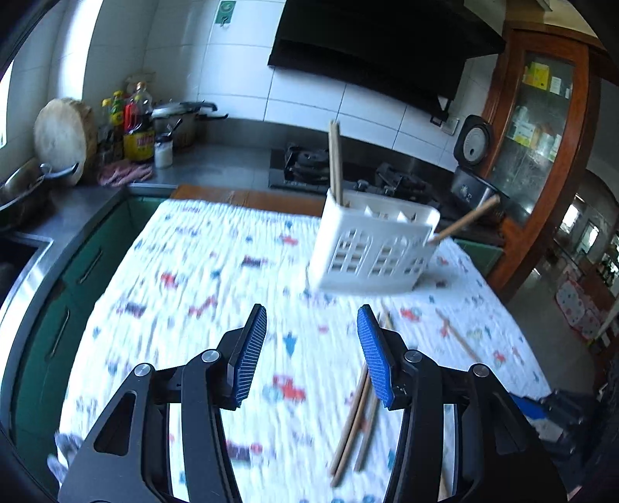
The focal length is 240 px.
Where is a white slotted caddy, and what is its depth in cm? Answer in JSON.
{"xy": [370, 251], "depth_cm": 32.2}
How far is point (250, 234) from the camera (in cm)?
44.2
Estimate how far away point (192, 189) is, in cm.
54.3
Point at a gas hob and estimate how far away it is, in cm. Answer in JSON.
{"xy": [309, 166], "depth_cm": 83.1}
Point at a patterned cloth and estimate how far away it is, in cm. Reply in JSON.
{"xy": [186, 286], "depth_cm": 30.7}
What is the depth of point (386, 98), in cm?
95.1
